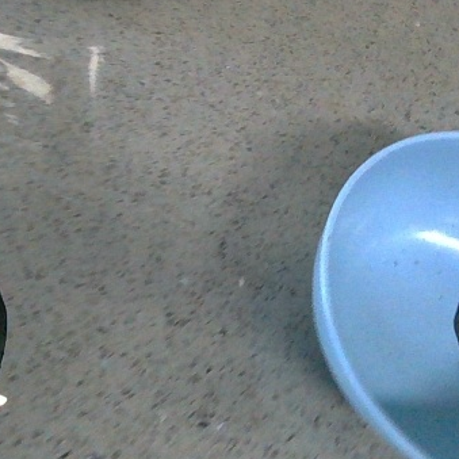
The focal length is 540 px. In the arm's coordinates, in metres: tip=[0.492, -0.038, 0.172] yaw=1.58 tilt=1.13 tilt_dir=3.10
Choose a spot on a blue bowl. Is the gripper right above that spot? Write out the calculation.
Blue bowl: at (444, 211)
Going straight down, the gripper lands at: (156, 436)
Offset right in the picture ≈ 0.123 m
Offset up in the picture ≈ 0.090 m
Picture right, in the arm's axes = (cos(yaw), sin(yaw)) = (cos(1.58), sin(1.58)) = (-0.009, 1.000)
Picture up, in the arm's axes = (-sin(yaw), cos(yaw)) = (-1.000, -0.009)
Move = offset right · picture right + offset up · picture up = 0.123 · (-0.009, 1.000) + 0.090 · (-1.000, -0.009) = (-0.091, 0.122) m
New position = tip + move = (0.492, -0.038) + (-0.091, 0.122) = (0.401, 0.084) m
Length of the move = √((-0.091)² + 0.122²) = 0.152 m
Lined up (within 0.02 m)? 0.152 ≥ 0.02, so no
